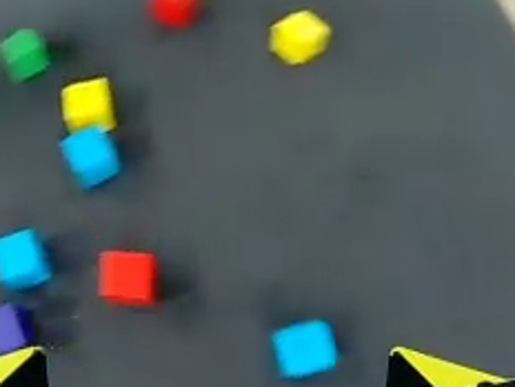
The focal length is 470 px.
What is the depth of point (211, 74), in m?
0.394
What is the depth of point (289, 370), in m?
0.281
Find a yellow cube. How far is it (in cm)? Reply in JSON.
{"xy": [296, 38], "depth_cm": 38.7}
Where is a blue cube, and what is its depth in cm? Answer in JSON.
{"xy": [305, 350], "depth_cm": 28.3}
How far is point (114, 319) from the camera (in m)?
0.309
